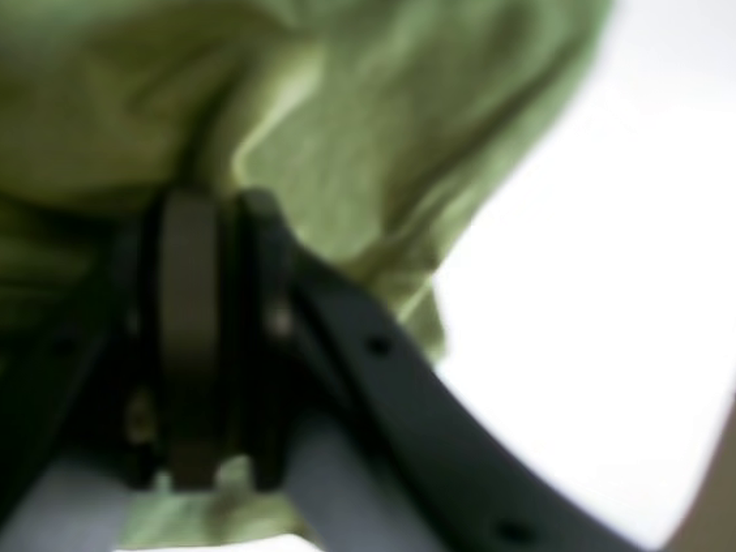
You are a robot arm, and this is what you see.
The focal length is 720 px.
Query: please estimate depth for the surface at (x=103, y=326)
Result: 8 cm.
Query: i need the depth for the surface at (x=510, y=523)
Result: 6 cm.
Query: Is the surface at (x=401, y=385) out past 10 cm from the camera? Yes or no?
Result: No.
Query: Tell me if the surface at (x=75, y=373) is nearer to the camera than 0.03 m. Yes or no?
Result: No.
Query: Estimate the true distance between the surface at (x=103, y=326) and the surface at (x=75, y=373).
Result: 1 cm.
